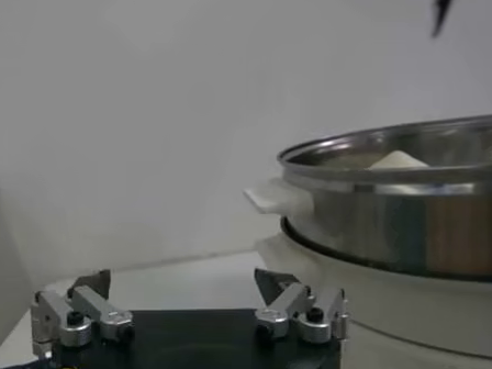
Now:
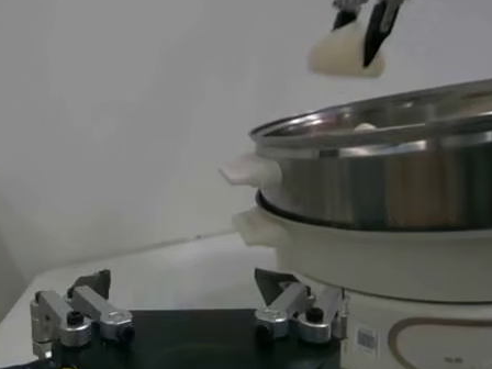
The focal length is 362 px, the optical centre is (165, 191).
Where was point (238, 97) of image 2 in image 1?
[260, 113]
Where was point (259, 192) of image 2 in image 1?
[285, 219]
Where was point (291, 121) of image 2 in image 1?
[321, 143]
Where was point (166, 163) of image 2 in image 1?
[183, 177]
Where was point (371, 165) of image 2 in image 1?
[411, 204]
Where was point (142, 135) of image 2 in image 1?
[160, 148]
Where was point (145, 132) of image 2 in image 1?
[163, 145]
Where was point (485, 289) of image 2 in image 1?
out of view
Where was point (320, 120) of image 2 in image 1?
[350, 144]
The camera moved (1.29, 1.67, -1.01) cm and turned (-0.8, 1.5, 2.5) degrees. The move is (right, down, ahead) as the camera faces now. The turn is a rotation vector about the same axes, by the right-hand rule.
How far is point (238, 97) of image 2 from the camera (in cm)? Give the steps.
Same point in image 1: (260, 113)
Lens distortion: small
Corrected for the turn = (260, 113) rotated by (0.8, -1.5, -2.5) degrees = (247, 104)
Parallax in x = 247 − 238 = 9 px, too small to triangulate
Depth by eye ≈ 67.6 cm
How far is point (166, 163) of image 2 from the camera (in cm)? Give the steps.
Same point in image 1: (183, 177)
Lens distortion: small
Corrected for the turn = (183, 177) rotated by (0.8, -1.5, -2.5) degrees = (173, 171)
Parallax in y = 171 − 163 = 8 px, too small to triangulate
Depth by eye ≈ 70.7 cm
